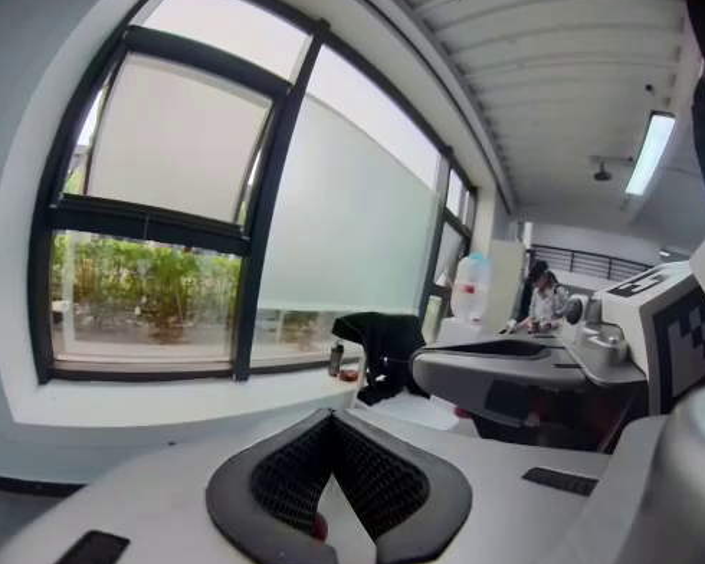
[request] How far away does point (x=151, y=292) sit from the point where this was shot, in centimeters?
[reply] Maybe 69.4 centimeters.
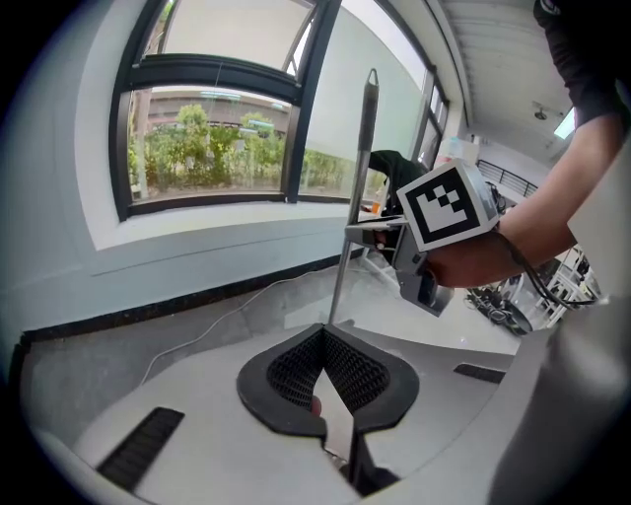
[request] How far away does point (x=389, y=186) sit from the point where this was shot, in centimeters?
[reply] Maybe 83.0 centimeters.
